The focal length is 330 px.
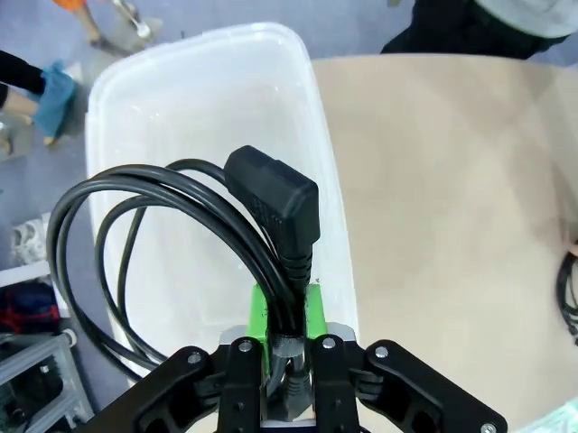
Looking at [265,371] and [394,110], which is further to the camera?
[394,110]

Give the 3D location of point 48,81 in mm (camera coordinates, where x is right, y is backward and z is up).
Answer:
(-1089, -1099, 639)

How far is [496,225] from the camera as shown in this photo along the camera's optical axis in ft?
1.206

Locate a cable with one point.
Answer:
(172,193)

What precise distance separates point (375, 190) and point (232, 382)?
1.040ft

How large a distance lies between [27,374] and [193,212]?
159.4cm

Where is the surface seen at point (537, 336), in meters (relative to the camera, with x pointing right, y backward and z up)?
(0.378, -0.371, -0.174)

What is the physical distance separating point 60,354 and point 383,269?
1.487 metres

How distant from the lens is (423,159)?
36.7cm

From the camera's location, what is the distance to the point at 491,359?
37.3 cm

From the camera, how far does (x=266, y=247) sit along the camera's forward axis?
0.123 meters

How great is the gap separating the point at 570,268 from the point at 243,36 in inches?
20.63

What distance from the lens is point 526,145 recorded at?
1.191ft

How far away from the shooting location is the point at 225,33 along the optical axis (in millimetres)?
256

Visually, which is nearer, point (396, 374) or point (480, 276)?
point (396, 374)

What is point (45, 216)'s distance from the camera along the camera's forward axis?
127.4 centimetres

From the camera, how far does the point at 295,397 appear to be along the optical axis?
0.150 meters
